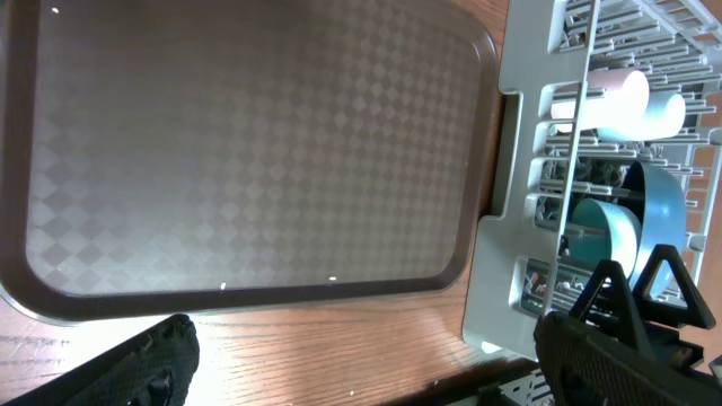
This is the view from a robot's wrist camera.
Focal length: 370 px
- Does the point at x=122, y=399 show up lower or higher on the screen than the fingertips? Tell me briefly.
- In the photo, the point at x=122, y=399 appears lower than the fingertips.
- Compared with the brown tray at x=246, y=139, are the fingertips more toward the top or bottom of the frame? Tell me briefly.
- The fingertips are nearer the bottom of the frame than the brown tray at x=246, y=139.
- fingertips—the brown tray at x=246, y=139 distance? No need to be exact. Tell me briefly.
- Measured from the fingertips, the brown tray at x=246, y=139 is 23 centimetres away.
